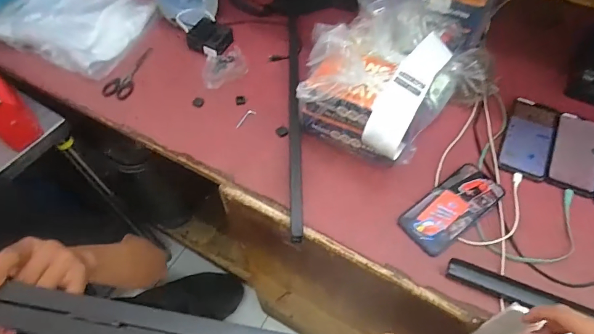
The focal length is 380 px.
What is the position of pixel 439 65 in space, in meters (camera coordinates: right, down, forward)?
(0.248, -0.176, 0.667)

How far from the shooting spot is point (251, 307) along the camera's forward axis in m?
1.279

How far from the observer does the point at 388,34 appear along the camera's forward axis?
700mm

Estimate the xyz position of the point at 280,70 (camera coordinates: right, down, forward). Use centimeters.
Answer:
(-3.4, -19.8, 79.2)

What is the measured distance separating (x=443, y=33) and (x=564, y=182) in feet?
1.140

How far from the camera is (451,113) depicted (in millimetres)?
725

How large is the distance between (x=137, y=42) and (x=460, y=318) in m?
0.819

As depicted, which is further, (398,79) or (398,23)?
(398,23)

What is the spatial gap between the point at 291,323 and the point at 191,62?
786 millimetres

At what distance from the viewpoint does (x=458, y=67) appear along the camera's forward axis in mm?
683

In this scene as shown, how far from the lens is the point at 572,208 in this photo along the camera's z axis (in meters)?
0.603

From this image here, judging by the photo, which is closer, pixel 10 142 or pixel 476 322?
pixel 476 322

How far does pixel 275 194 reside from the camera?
65.2 cm

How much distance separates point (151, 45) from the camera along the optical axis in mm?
849

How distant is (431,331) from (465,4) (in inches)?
23.41

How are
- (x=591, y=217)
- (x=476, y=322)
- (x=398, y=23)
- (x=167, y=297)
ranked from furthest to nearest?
(x=167, y=297)
(x=398, y=23)
(x=591, y=217)
(x=476, y=322)

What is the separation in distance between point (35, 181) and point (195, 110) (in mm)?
365

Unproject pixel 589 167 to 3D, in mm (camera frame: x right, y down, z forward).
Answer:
(490, 1, 641)

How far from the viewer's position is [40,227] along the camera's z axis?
81.7 centimetres

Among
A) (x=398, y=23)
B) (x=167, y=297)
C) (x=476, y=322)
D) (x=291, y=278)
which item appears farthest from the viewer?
(x=167, y=297)

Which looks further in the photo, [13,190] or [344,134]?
[13,190]

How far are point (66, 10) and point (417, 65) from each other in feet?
2.514

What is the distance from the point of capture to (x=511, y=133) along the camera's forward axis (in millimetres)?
685
